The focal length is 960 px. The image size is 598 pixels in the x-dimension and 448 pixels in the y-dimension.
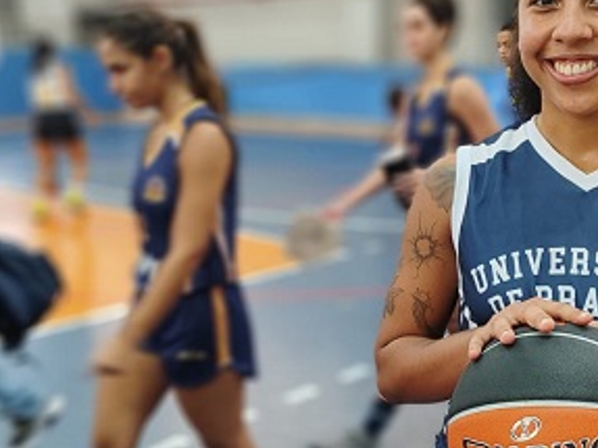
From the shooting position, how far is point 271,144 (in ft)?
57.2

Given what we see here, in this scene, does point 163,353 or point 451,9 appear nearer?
point 163,353

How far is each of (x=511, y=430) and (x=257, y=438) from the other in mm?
3450

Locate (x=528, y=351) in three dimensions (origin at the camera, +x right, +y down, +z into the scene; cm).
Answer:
(31, 17, 126)

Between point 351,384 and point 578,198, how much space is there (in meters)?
3.98

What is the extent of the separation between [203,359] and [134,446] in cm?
40

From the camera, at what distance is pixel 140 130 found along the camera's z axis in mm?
20131

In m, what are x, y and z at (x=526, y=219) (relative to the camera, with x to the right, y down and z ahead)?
(0.33, -0.01, 1.40)

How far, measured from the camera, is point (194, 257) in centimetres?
282

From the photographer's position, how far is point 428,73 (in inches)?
158

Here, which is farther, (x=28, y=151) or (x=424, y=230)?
(x=28, y=151)

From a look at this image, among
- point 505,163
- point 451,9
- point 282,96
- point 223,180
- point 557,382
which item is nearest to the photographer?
point 557,382

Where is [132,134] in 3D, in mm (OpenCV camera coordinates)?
(-3273, -1744, 19382)

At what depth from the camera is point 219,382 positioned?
3.03 meters

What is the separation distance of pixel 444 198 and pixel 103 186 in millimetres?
11647

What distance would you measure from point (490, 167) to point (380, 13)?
18.3 metres

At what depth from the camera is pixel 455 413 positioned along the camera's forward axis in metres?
1.33

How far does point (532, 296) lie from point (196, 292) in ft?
5.70

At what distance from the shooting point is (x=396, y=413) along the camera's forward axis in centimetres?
470

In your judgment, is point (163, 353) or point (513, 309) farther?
point (163, 353)

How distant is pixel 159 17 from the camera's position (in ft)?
9.72

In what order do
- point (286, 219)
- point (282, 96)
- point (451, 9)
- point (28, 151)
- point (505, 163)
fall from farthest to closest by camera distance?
1. point (282, 96)
2. point (28, 151)
3. point (286, 219)
4. point (451, 9)
5. point (505, 163)

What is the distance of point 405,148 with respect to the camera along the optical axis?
396 centimetres
